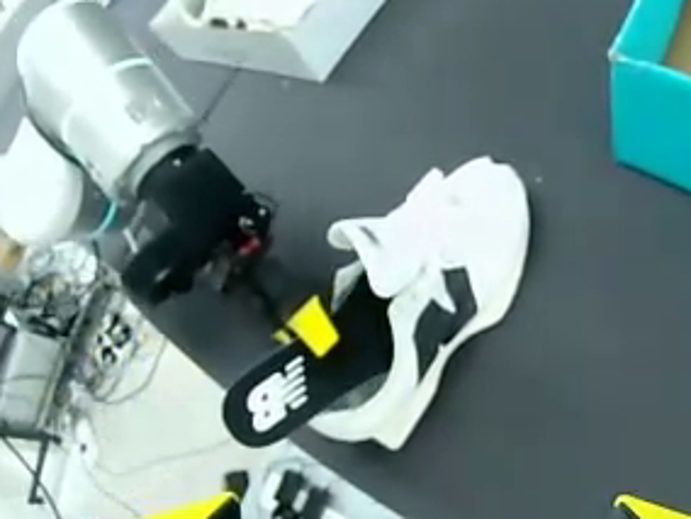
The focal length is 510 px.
Is the camera more than 62 cm away from point (514, 481)?
=> no
In this photo, does point (590, 288) lie less than 80 cm from the point the shot was taken from?
=> yes
Find the distance between point (405, 374) and the camera.
=> Its depth is about 39.8 cm.
point (402, 115) vs point (13, 342), which is further away
=> Point (13, 342) is the more distant one.
